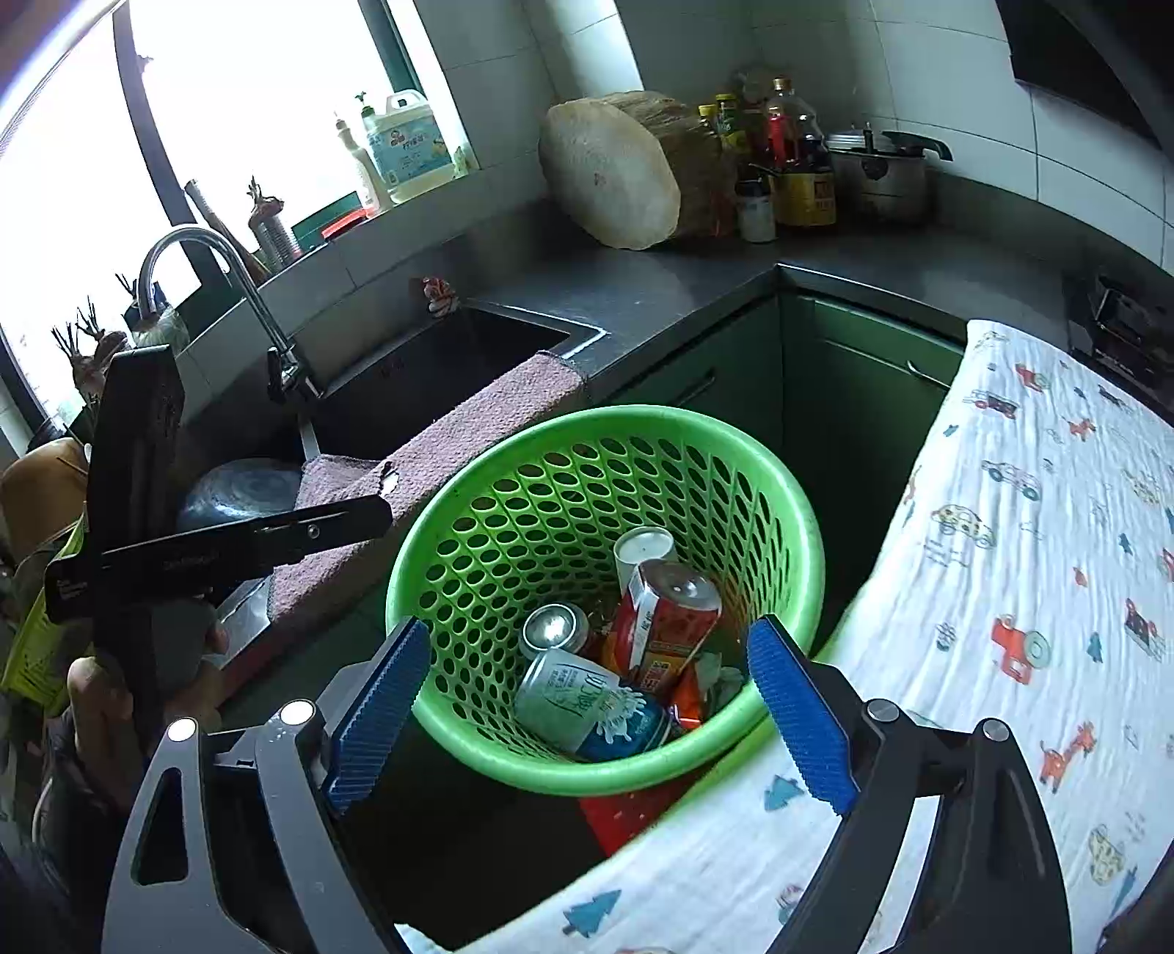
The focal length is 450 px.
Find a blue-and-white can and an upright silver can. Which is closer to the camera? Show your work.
Blue-and-white can: at (588, 709), depth: about 30.1 cm
Upright silver can: at (555, 628), depth: about 37.9 cm
Depths: 30.1 < 37.9
Answer: blue-and-white can
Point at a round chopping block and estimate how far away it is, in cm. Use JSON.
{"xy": [610, 177], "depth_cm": 61.4}
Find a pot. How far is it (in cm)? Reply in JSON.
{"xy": [877, 177], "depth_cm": 51.1}
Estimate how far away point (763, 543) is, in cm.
29.5
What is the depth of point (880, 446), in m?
0.597
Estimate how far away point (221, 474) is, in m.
0.495
